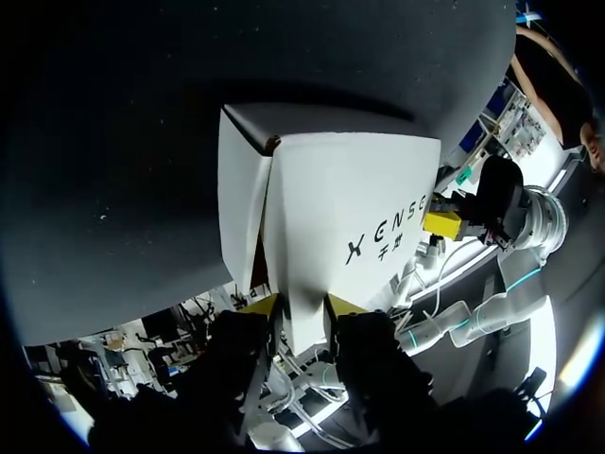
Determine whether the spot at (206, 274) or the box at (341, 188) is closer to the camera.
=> the box at (341, 188)
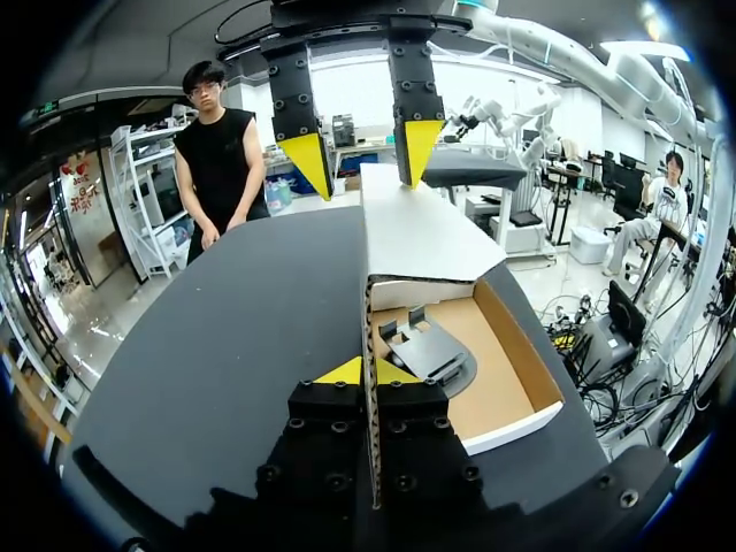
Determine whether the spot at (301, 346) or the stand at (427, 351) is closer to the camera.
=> the stand at (427, 351)
